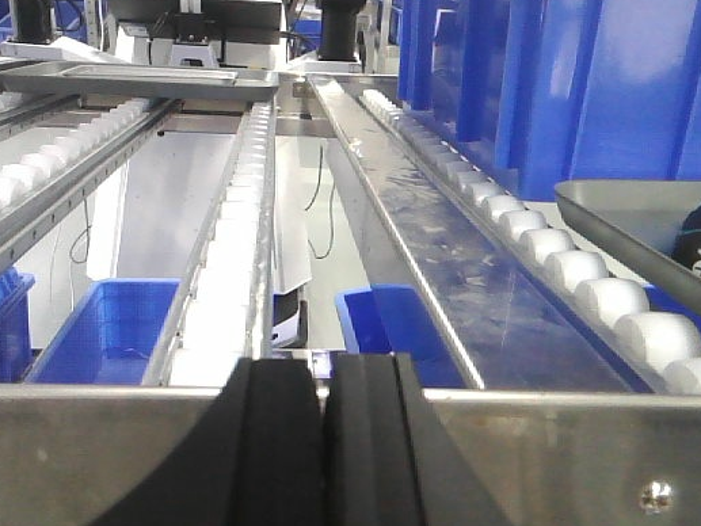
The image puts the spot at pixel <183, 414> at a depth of 5.9 inches.
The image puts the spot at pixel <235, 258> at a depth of 12.2 inches.
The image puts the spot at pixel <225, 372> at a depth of 8.4 inches.
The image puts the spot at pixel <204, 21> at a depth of 58.6 inches.
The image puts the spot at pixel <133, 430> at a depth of 5.8 inches.
